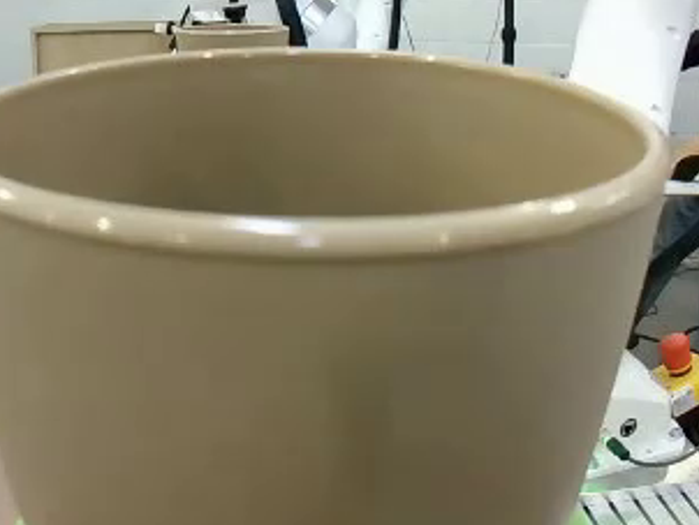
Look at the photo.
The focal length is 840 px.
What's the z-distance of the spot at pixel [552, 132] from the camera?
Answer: about 10.4 cm
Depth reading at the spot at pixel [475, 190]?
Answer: about 11.5 cm
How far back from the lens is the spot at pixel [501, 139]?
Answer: about 11.1 cm
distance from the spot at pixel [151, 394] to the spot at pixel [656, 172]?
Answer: about 4.8 cm
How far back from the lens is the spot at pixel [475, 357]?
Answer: about 6.4 cm
